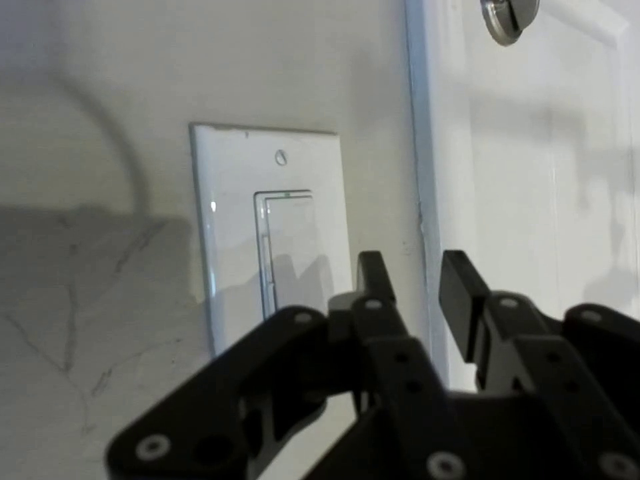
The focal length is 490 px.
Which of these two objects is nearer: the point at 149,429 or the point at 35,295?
the point at 149,429

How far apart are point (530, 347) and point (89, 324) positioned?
14.3cm

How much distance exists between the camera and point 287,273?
0.222 meters

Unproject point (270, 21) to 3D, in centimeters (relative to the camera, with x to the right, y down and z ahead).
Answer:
(-2.3, -10.1, 22.6)

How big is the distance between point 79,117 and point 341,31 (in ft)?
0.471

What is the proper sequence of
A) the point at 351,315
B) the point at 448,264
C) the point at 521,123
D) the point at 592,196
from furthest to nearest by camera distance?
the point at 592,196 → the point at 521,123 → the point at 448,264 → the point at 351,315

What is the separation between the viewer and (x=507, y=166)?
0.394 m

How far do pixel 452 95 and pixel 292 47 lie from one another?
0.404ft

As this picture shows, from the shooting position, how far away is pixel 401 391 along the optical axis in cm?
8.7

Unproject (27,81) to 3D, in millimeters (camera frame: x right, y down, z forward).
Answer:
(-95, -52, 161)

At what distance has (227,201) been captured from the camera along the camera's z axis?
20.4 centimetres

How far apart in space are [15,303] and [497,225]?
325 millimetres

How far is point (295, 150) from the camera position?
0.747ft

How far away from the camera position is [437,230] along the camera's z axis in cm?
29.7

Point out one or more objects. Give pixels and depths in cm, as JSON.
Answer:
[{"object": "rocker", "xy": [293, 249], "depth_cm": 22.4}]

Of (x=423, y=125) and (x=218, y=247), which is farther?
(x=423, y=125)

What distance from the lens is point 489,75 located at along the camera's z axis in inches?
14.88

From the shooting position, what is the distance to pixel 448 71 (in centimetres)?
30.6
